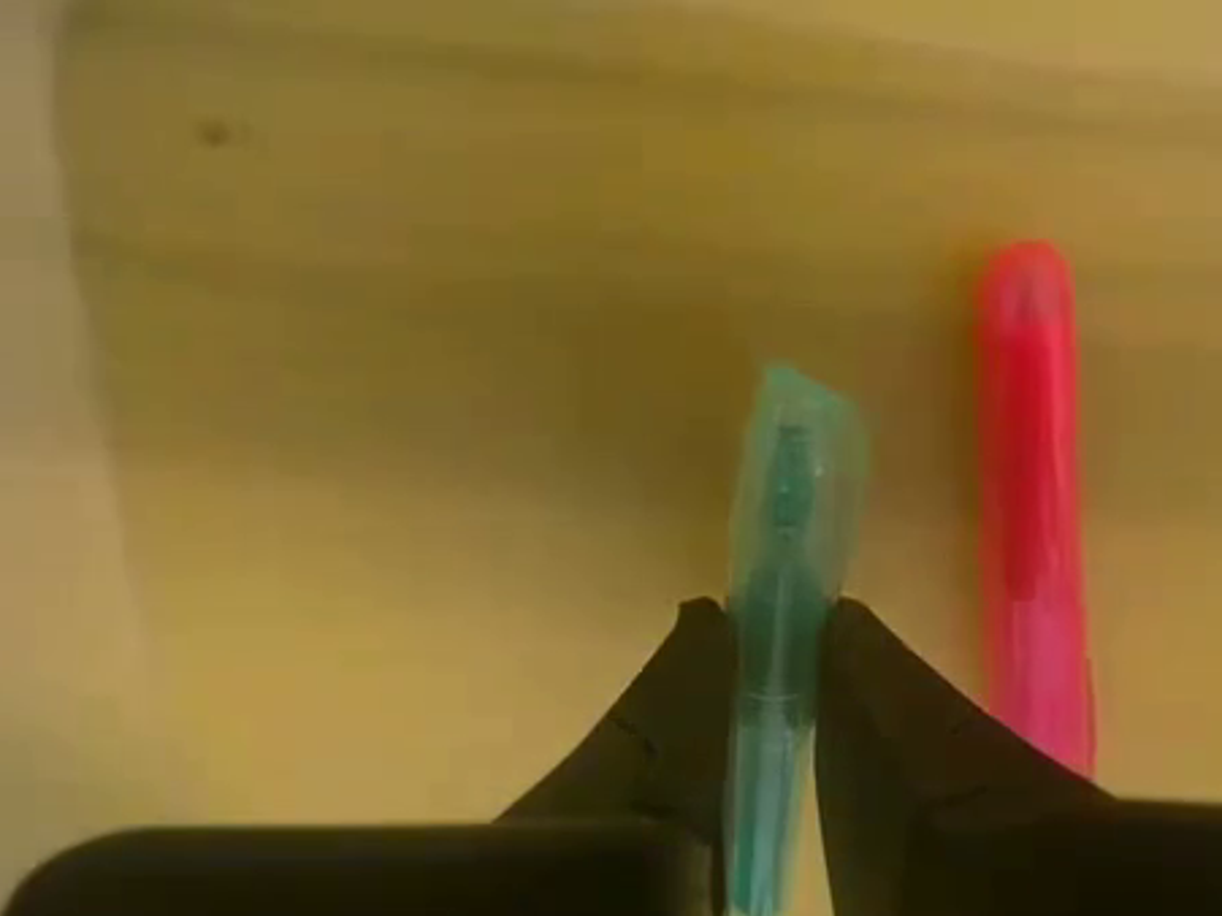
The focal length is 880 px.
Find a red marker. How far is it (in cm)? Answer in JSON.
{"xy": [1030, 489], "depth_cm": 10.9}
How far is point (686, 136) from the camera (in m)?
0.10
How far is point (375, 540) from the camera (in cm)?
11.8
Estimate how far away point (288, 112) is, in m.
0.10
